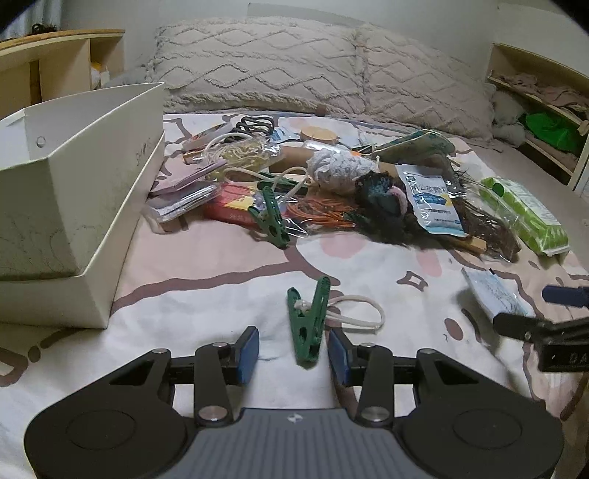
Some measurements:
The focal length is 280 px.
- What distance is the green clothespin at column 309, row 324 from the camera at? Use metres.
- 0.158 m
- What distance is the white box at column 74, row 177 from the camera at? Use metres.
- 0.104 m
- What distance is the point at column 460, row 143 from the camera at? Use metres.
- 0.560 m
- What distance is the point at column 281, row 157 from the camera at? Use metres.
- 0.302 m
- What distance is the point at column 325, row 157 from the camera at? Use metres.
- 0.274 m
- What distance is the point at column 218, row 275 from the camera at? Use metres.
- 0.202 m
